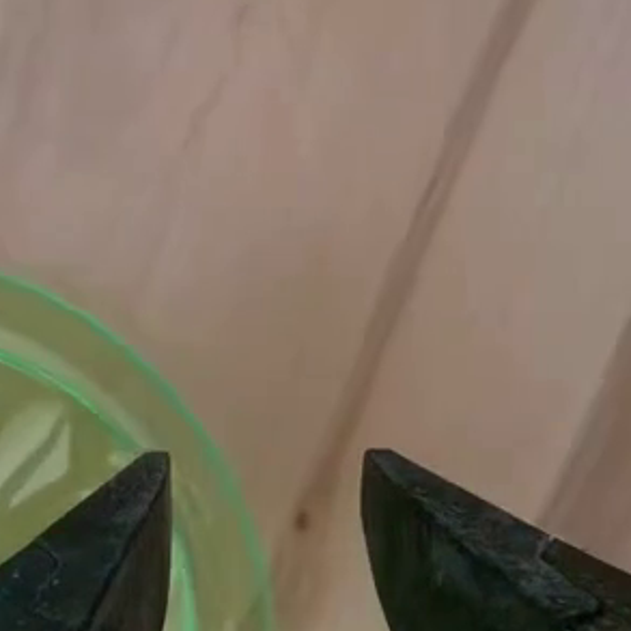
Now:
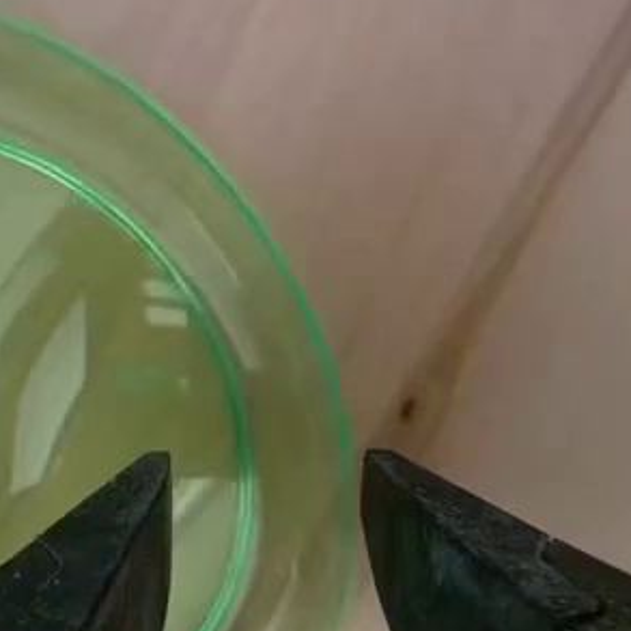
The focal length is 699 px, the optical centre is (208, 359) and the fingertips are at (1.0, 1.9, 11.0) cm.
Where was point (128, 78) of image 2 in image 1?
[74, 298]
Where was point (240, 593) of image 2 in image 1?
out of view
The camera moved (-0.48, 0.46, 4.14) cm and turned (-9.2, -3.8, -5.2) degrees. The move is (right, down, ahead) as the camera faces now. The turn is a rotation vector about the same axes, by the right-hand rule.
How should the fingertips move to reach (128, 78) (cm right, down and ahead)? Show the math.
Same point in image 1: (74, 298)
Lens distortion: small
Corrected for the turn = (74, 298) rotated by (9.2, 3.8, 5.2) degrees = (130, 173)
Disparity in y = 173 − 78 = 95 px
Pixels from centre = 173 − 359 = -186 px
Depth = (focal length × move down − pixels from centre × move ahead) / disparity = (699 × 0.46 − (-186) × 4.14) / 95 = (321.54 − (-770.04)) / 95 = 1091.58 / 95 = 11.5 cm
Right of the camera = (x − centre x) × depth / focal length = (128 − 208) × 11.5 / 699 = -1.3 cm
Down from the camera = (y − centre y) × depth / focal length = (78 − 359) × 11.5 / 699 = -4.6 cm
Offset = (right, down, depth) − fingertips = (-1.3, -4.6, 11.5) − (1.0, 1.9, 11.0) = (-2.3, -6.5, 0.5) cm
Between the fingers? no
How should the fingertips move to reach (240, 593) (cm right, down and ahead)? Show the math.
Same point in image 1: out of view, so can't triangulate
Depth by eye ≈ 13.0 cm
Right of the camera = (x − centre x) × depth / focal length = (240 − 208) × 13.0 / 699 = 0.6 cm
Down from the camera = (y − centre y) × depth / focal length = (593 − 359) × 13.0 / 699 = 4.4 cm
Offset = (right, down, depth) − fingertips = (0.6, 4.4, 13.0) − (1.0, 1.9, 11.0) = (-0.4, 2.5, 2.0) cm
Between the fingers? no
